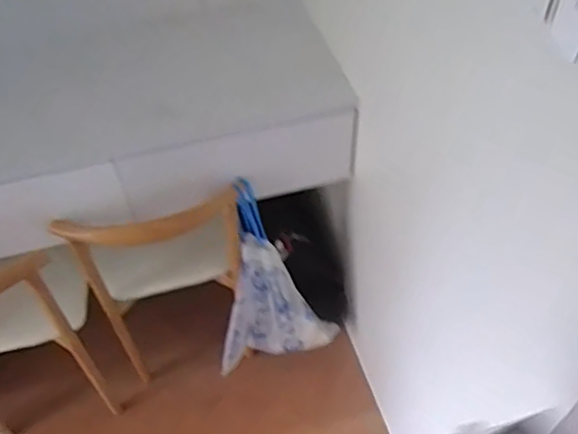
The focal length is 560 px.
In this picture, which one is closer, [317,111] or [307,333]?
[317,111]

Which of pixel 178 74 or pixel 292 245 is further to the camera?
pixel 292 245

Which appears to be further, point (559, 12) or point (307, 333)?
point (307, 333)

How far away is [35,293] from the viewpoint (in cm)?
107.5

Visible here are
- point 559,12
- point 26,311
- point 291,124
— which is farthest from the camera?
point 291,124

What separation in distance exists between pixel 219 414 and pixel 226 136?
2.586 ft

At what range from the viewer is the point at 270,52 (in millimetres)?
1142

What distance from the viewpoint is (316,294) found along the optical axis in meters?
1.606

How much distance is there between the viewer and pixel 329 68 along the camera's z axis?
119.1cm

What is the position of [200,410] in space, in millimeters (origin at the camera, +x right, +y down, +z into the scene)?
(-239, 523, 1519)

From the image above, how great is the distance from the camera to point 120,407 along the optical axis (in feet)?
4.828

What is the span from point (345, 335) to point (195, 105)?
789mm

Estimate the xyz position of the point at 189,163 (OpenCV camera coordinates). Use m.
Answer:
(-0.207, -0.111, 1.171)

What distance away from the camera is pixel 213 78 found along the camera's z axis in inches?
44.50

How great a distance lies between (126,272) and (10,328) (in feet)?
0.811

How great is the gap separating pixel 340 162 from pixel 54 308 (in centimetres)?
67.8

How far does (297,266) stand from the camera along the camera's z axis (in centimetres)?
154.8

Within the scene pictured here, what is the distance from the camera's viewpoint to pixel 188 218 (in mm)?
1091

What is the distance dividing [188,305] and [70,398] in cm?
44.2

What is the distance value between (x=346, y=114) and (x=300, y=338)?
1.941 feet

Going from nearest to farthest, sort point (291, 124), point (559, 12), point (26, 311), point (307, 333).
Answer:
point (559, 12) → point (26, 311) → point (291, 124) → point (307, 333)

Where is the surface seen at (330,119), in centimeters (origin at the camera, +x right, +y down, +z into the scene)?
(9.0, -21.3, 122.2)

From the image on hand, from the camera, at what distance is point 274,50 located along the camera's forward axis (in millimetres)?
1141
